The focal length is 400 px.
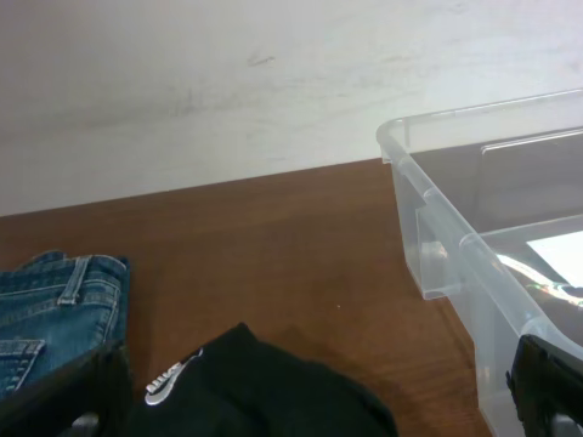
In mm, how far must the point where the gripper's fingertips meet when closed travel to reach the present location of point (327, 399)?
153

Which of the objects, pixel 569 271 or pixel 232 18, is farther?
pixel 232 18

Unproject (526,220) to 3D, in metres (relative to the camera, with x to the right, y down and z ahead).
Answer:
(0.239, 0.002, 0.379)

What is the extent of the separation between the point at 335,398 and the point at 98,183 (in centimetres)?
56.7

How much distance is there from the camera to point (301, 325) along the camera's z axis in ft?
1.112

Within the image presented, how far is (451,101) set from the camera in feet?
1.896

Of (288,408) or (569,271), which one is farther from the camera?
(569,271)

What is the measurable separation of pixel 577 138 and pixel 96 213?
63.3cm

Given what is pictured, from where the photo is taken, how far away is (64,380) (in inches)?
2.99

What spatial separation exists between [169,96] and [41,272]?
0.304 m

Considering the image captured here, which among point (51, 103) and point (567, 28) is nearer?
point (567, 28)

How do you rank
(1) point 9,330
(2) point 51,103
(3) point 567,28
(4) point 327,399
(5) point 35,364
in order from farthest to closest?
(2) point 51,103 > (3) point 567,28 > (1) point 9,330 > (5) point 35,364 > (4) point 327,399

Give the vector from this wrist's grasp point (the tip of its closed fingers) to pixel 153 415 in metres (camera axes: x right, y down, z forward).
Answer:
(-0.084, 0.077, 0.132)

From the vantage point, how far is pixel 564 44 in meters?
0.533

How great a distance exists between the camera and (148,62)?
1.868 feet

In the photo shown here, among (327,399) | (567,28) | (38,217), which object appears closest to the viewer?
(327,399)

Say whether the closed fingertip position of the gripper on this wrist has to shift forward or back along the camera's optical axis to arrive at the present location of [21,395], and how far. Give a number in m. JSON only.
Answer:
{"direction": "back", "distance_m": 0.024}

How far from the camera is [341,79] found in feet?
1.868

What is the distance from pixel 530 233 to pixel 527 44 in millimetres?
329

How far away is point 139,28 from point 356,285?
45.4 centimetres

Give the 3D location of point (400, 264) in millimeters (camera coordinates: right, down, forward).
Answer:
(109, 45, 384)

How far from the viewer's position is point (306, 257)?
425mm

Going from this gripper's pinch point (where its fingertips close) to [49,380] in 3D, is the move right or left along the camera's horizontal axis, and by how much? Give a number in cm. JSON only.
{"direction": "left", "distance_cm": 5.1}

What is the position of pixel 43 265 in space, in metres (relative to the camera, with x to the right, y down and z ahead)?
(-0.246, 0.047, 0.412)

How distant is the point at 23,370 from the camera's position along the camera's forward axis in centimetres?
29.8

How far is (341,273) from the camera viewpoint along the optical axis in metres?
0.389

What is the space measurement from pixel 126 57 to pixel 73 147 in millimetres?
168
